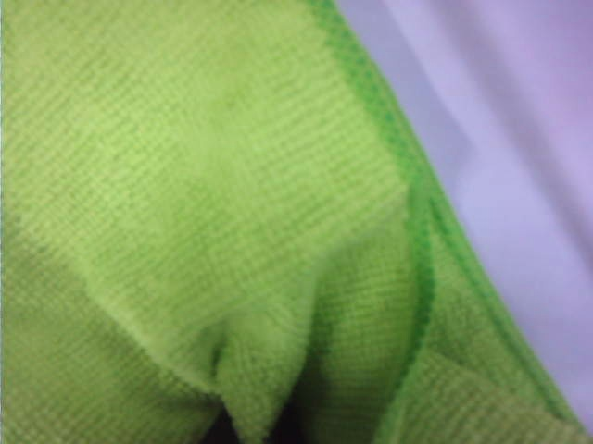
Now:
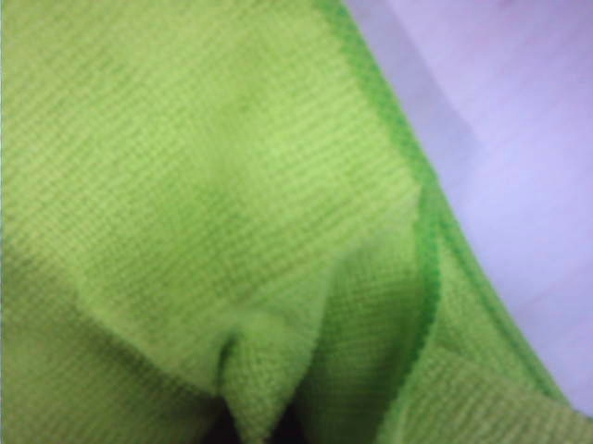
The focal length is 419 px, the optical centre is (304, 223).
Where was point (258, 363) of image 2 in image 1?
moved
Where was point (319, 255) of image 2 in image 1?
moved
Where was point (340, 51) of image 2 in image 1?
moved
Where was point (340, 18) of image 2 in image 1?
moved
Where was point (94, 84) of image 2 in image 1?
moved
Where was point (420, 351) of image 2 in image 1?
moved
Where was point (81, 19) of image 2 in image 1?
moved
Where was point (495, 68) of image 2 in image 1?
out of view
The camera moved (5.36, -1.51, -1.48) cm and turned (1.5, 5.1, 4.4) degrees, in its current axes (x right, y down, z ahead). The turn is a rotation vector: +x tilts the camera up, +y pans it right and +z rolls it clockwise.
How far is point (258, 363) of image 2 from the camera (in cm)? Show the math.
Same point in image 1: it moved, so can't triangulate
Depth ≈ 8.3 cm
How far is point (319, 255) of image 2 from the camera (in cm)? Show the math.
Same point in image 1: it moved, so can't triangulate
Depth ≈ 8.2 cm
